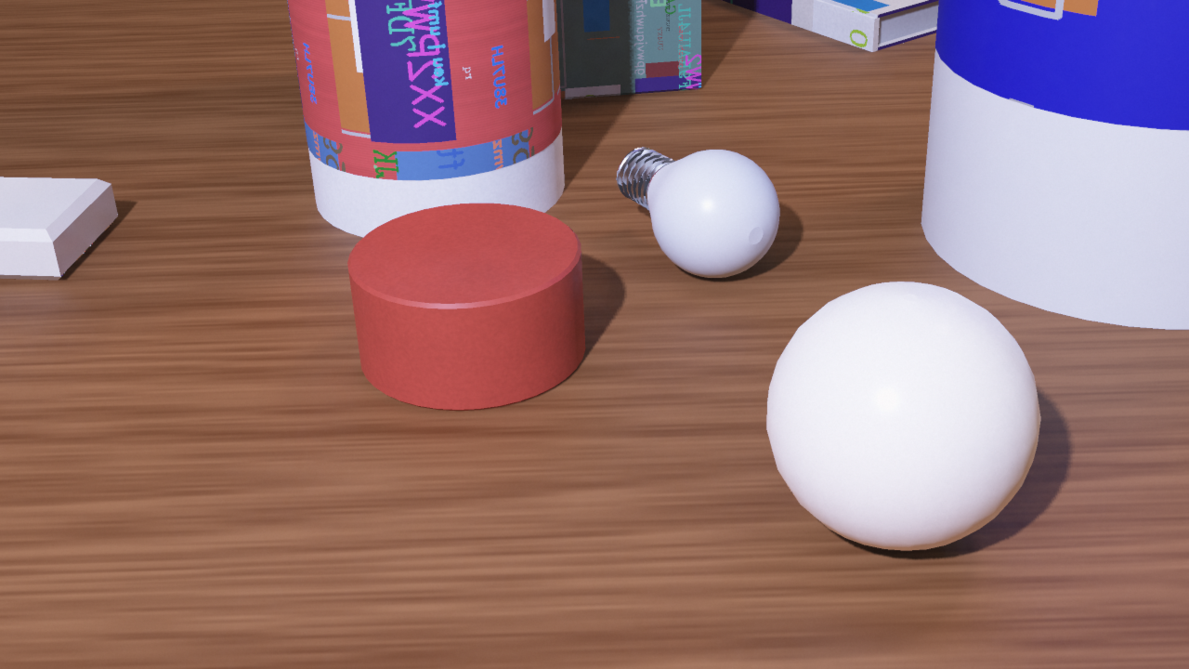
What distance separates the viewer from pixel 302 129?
0.385 metres

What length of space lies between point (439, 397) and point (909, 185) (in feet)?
0.446

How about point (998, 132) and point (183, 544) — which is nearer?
point (183, 544)

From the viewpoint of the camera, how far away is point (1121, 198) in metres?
0.269

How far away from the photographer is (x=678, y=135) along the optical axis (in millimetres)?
372

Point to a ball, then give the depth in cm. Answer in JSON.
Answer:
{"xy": [903, 416], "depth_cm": 20.0}

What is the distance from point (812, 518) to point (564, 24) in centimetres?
19.5

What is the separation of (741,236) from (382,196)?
0.081 meters

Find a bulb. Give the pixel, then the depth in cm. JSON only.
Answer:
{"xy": [704, 207], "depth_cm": 28.7}

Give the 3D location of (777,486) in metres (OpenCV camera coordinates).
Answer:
(0.030, 0.025, 0.239)

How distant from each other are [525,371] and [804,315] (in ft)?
0.200

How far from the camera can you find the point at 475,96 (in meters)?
0.309

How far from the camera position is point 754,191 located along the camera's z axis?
11.40 inches

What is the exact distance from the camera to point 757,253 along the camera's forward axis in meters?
0.294

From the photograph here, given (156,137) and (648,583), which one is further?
(156,137)

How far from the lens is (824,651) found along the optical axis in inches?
8.07

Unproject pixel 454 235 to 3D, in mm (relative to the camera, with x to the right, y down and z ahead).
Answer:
(-26, -18, 275)

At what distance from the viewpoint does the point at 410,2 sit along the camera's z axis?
29.6 cm

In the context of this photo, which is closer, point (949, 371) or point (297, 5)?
point (949, 371)
